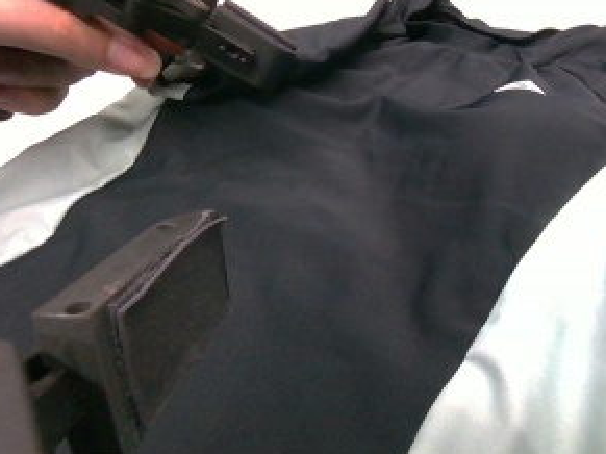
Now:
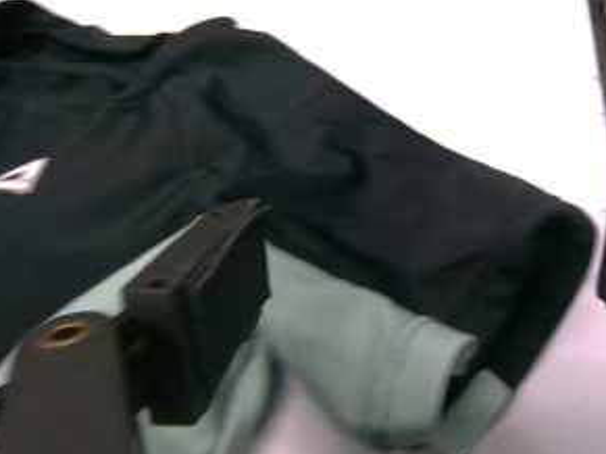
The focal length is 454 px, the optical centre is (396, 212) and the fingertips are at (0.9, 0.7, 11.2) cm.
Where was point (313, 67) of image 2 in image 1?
out of view
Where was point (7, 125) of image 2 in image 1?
[456, 66]
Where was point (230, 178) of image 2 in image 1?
out of view
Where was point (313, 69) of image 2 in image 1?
out of view
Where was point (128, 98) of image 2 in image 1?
[533, 66]
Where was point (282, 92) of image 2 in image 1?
out of view
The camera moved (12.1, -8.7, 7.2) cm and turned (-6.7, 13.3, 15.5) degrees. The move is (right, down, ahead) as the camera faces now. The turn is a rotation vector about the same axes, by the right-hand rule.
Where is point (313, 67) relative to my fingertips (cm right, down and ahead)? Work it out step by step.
In image 1: out of view, so can't triangulate
Depth by eye: about 21.1 cm
Right of the camera = (x - centre x) * depth / focal length = (313 - 396) * 21.1 / 454 = -3.9 cm
Down from the camera = (y - centre y) * depth / focal length = (67 - 212) * 21.1 / 454 = -6.7 cm
Offset = (right, down, depth) - fingertips = (-3.9, -6.7, 21.1) - (0.9, 0.7, 11.2) = (-4.8, -7.4, 9.9) cm
Would closing now pinch that exact spot? no
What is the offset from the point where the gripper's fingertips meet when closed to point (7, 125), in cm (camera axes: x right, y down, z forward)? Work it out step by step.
In image 1: (456, 66)
Lens distortion: small
Corrected for the turn = (456, 66) rotated by (6.7, -13.3, -15.5) degrees = (301, 7)
Parallax in x = 301 - 7 = 294 px
Pixels from centre = 301 - 396 = -95 px
Depth = (focal length * move right - pixels from centre * move ahead) / parallax = (454 * 12.1 - (-95) * 7.2) / 294 = (5493.4 - (-684)) / 294 = 6177.4 / 294 = 21.0 cm
Right of the camera: about -18.2 cm
Down from the camera: about -4.0 cm
Offset = (right, down, depth) - fingertips = (-18.2, -4.0, 21.0) - (0.9, 0.7, 11.2) = (-19.1, -4.7, 9.8) cm
Would closing now pinch that exact spot? no
